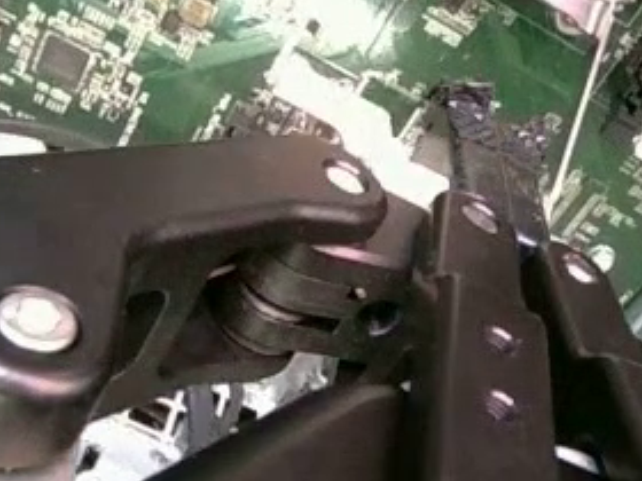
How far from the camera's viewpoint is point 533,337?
3.81 inches

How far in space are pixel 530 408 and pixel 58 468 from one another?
1.64 inches

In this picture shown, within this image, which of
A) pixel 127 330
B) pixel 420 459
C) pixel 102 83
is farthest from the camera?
pixel 102 83

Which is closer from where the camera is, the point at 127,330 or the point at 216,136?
the point at 127,330

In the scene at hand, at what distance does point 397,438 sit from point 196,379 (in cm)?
3.3

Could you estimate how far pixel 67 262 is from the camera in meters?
0.08

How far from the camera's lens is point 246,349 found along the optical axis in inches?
4.39

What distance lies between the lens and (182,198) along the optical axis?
0.316ft

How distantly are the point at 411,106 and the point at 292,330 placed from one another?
124 millimetres

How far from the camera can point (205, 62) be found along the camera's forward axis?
225 mm

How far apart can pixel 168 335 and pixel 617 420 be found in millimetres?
49

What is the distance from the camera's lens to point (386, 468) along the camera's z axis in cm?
7.9

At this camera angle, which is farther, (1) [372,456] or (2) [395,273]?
(2) [395,273]

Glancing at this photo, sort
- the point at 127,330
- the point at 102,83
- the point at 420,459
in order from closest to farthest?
the point at 420,459, the point at 127,330, the point at 102,83

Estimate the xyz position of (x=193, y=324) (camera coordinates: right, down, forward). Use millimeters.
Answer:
(-15, 10, 110)

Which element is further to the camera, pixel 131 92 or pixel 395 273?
pixel 131 92

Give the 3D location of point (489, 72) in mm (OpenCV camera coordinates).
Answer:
(41, -41, 217)

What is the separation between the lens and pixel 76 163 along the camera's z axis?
0.305ft

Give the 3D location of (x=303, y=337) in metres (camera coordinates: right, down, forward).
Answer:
(-0.002, 0.012, 0.113)

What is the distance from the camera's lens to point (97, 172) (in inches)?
3.69

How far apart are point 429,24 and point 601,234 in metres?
0.07

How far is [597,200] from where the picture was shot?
9.18 inches
